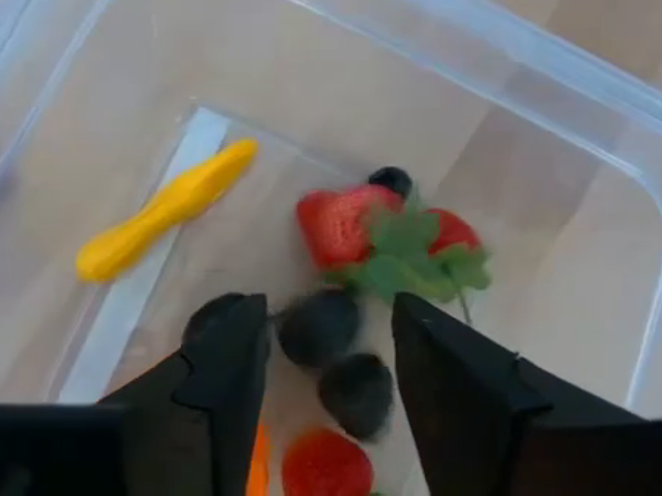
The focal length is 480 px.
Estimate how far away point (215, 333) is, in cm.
8.2
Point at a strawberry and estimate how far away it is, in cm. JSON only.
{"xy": [325, 464], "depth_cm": 13.5}
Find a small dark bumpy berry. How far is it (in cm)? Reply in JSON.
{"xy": [355, 384], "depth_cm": 13.3}
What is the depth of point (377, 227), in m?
0.13
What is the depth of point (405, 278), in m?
0.13
